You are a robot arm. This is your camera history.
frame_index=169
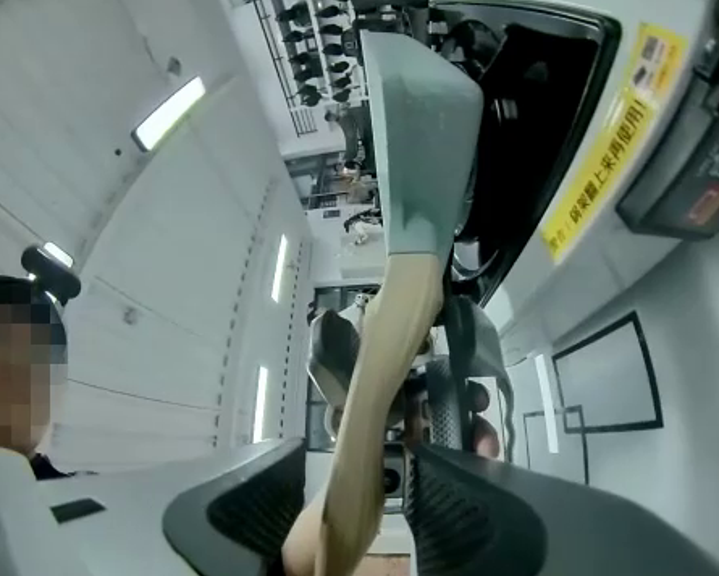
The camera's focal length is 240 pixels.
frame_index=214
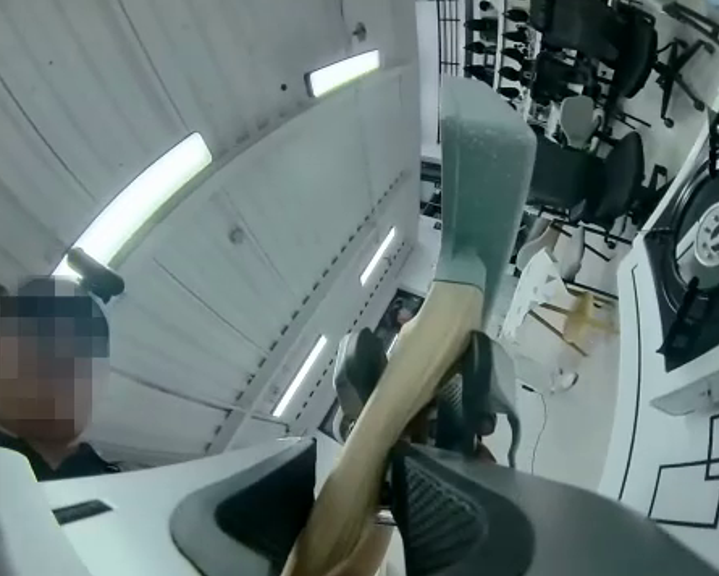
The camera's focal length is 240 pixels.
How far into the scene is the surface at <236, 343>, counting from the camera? Approximately 7.1 ft
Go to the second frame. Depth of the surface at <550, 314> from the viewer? Approximately 4.6 ft
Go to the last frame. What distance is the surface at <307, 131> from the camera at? Approximately 7.0 ft
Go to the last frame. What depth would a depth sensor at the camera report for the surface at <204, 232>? Approximately 5.2 ft
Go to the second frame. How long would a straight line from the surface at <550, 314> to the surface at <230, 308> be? Approximately 8.3 ft
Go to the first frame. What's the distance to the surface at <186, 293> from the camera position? Approximately 6.8 ft
